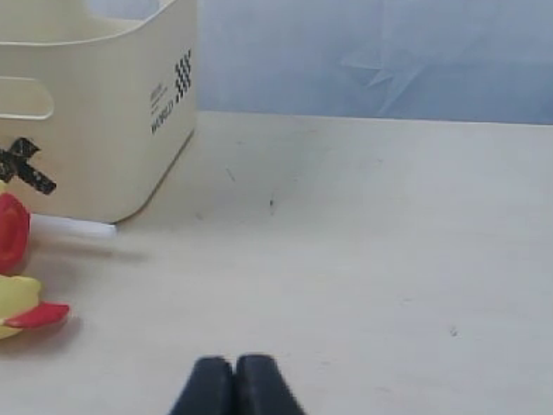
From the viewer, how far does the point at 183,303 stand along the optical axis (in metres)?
0.43

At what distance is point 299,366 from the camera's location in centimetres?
38.7

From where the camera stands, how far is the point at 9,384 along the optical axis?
37.2 centimetres

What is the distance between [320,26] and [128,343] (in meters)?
0.49

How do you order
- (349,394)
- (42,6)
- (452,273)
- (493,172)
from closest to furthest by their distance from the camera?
(349,394)
(452,273)
(493,172)
(42,6)

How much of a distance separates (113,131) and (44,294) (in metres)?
0.12

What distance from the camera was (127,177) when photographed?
0.49 metres

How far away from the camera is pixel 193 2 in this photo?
563 millimetres

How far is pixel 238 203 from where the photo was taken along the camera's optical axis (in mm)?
543

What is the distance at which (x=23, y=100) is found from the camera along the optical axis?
45.8cm

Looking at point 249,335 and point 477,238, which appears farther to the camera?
point 477,238

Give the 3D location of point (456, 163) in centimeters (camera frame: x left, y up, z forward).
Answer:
(-15.2, 3.7, 60.0)

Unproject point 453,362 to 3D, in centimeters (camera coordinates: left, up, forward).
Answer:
(-9.8, -8.6, 39.3)

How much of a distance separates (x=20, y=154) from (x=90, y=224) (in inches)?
2.77

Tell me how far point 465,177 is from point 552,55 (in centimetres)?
26.0

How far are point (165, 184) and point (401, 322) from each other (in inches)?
9.37

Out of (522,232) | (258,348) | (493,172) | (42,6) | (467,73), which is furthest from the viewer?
(467,73)

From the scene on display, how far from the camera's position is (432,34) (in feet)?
2.50

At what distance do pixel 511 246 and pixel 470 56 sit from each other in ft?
1.11

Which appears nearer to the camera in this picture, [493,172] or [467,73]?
[493,172]

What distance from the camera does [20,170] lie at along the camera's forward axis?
478 mm

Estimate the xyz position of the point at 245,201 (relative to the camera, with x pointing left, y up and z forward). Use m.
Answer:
(0.024, 0.004, 0.545)
